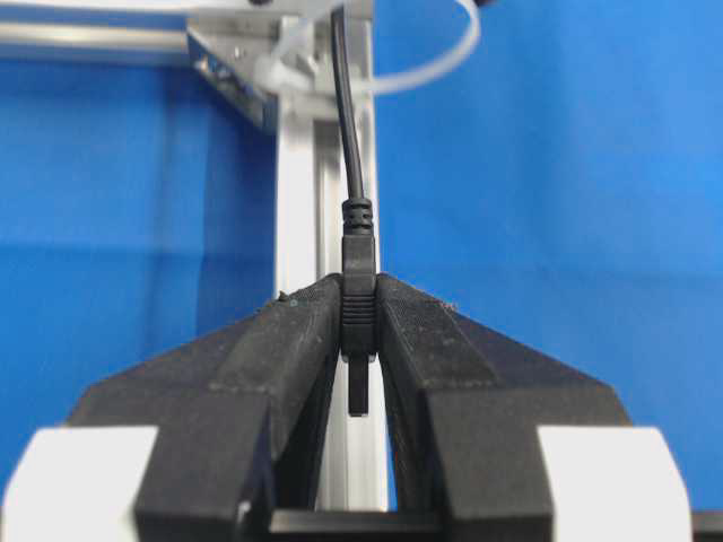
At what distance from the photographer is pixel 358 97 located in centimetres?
21.9

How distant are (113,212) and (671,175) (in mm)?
197

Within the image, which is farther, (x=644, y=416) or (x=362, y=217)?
(x=644, y=416)

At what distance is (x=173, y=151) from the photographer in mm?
241

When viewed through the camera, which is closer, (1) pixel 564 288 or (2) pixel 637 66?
(1) pixel 564 288

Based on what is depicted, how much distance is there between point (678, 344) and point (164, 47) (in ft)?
0.652

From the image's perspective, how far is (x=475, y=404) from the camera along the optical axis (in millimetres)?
69

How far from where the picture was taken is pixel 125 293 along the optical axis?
0.717ft

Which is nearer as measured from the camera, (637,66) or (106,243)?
(106,243)

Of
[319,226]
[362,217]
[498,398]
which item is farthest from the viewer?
[319,226]

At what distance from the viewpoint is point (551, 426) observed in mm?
65

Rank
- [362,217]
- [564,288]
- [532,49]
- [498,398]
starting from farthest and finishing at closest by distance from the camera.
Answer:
1. [532,49]
2. [564,288]
3. [362,217]
4. [498,398]

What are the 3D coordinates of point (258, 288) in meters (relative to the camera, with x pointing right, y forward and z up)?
(-0.028, 0.223, -0.007)

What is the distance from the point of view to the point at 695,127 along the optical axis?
27.5cm

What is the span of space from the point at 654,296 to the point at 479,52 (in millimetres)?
112

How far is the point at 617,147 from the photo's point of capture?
0.266 meters

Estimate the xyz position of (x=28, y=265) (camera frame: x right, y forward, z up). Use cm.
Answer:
(-9.7, 21.8, 0.0)

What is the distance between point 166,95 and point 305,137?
6.4 centimetres

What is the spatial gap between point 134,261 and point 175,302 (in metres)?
0.019

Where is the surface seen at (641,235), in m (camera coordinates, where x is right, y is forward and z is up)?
(0.102, 0.251, 0.011)

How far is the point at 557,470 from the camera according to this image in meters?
0.060

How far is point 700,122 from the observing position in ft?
0.907

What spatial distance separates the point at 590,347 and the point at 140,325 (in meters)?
0.141
